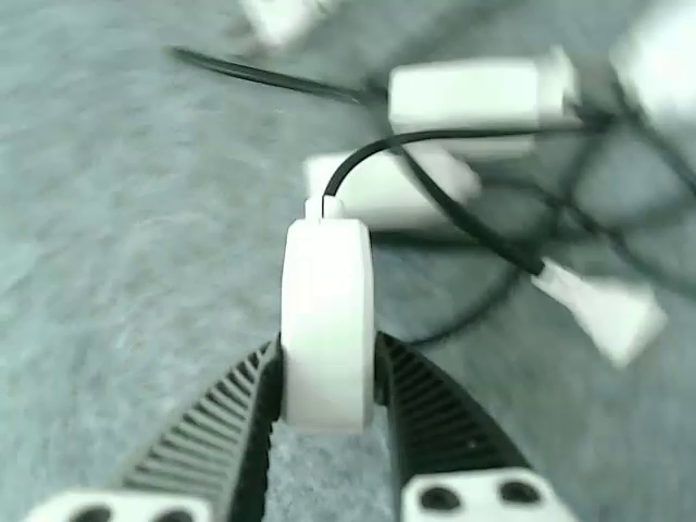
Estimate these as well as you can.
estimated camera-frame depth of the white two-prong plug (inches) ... 5
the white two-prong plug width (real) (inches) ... 1
